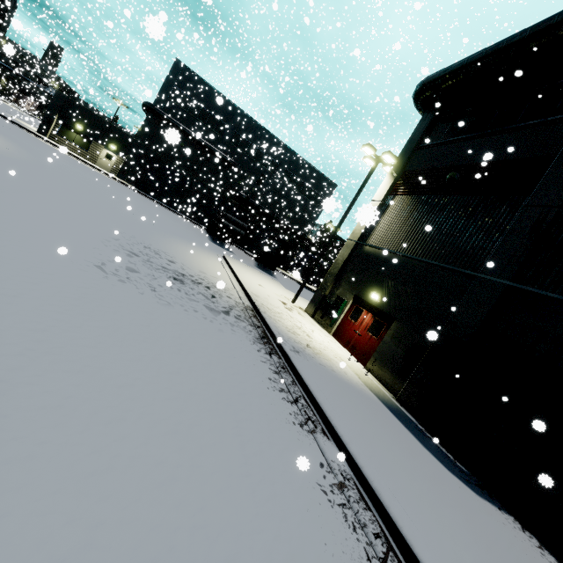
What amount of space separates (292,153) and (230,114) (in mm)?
9092

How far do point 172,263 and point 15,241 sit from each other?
5.54 m

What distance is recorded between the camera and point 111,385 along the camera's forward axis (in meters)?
3.61

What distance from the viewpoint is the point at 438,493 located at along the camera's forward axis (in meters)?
5.15

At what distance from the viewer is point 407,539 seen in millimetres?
3574

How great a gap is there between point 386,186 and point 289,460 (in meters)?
14.8

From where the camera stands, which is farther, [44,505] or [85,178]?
[85,178]

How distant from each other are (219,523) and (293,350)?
224 inches

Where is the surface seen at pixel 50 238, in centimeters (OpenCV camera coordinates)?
(-564, -104, 687)

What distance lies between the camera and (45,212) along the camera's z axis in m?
8.48

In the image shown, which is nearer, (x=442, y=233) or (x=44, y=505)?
(x=44, y=505)

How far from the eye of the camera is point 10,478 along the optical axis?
86.4 inches

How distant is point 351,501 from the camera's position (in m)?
3.99

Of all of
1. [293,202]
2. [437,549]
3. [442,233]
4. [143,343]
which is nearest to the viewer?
[437,549]

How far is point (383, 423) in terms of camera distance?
686 centimetres

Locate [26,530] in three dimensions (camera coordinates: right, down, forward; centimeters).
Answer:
(-179, 175, 198)

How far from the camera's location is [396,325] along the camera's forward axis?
11023 millimetres

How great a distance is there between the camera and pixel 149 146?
33.2 metres

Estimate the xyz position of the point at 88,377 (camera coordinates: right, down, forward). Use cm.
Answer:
(-243, 121, 354)

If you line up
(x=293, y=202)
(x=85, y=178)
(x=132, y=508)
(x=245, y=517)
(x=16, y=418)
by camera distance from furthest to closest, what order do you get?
(x=293, y=202)
(x=85, y=178)
(x=245, y=517)
(x=16, y=418)
(x=132, y=508)

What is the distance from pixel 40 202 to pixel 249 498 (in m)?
10.8

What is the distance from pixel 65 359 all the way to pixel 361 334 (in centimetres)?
1100

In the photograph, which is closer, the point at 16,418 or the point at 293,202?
the point at 16,418
